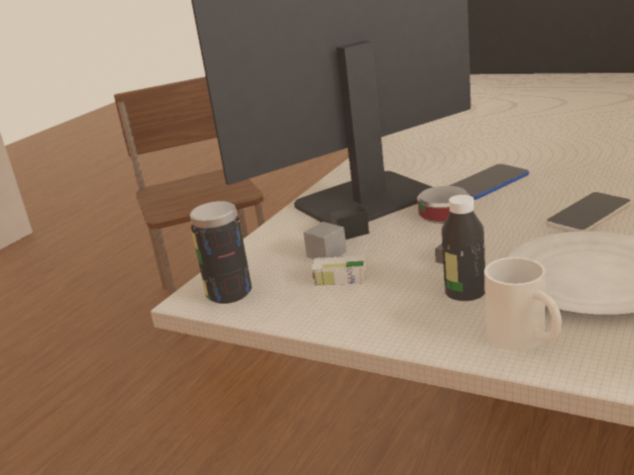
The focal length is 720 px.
Verify: the box located at <339, 270> has smaller depth from the camera than the spot at <395, 163>.
yes
What's the distance between the box located at <339, 270> and the bottle located at <463, 251>?
187 millimeters
How much distance lies between the block located at <352, 222> and the spot at <336, 175>, point to point?
305 millimeters
